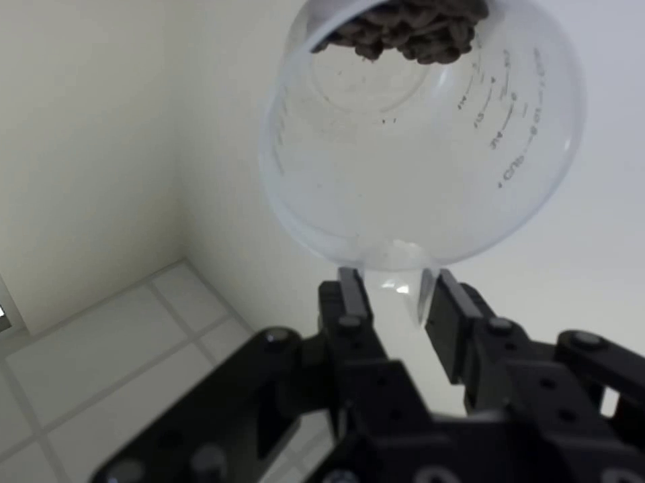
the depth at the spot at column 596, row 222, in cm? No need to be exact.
52 cm
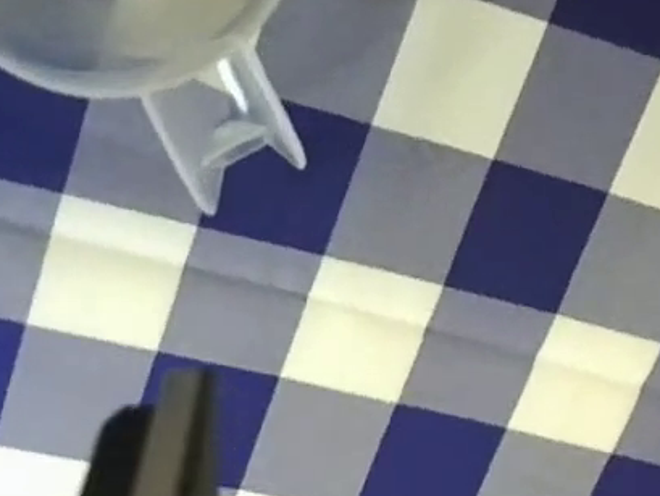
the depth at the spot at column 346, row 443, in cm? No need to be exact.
40 cm
